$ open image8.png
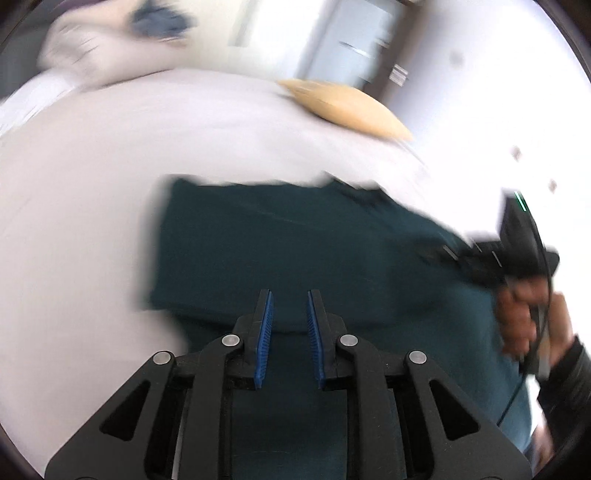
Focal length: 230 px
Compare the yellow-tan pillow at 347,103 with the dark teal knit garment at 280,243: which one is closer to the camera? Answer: the dark teal knit garment
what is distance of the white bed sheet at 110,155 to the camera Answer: 25.1 cm
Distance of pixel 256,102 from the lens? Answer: 63.4 cm
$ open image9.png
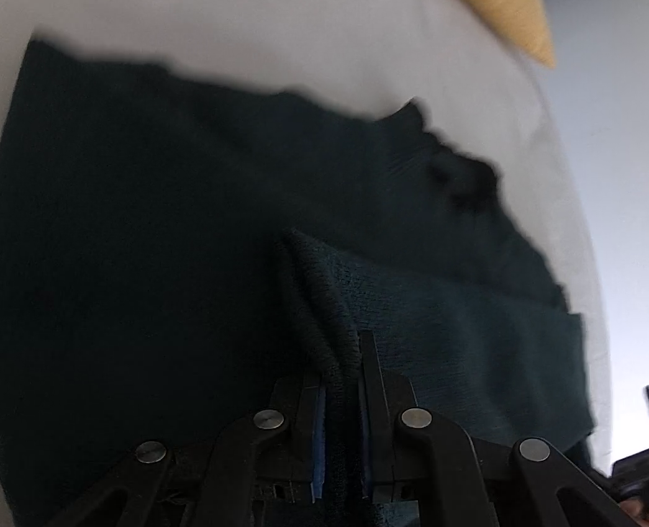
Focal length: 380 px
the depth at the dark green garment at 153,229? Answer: 10.6 cm
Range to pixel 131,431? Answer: 8.7 cm
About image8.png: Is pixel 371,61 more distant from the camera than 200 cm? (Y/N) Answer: Y
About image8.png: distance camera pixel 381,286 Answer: 23.0 cm
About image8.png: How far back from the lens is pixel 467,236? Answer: 45.2 cm
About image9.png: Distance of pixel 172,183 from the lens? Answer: 11.3 cm
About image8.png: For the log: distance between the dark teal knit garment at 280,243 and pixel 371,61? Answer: 453.7 cm
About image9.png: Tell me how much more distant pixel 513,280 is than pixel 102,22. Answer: 17.1 cm
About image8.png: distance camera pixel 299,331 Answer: 17.3 cm
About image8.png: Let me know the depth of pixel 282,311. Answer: 18.2 cm
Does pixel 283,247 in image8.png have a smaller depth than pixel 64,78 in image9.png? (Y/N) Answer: N
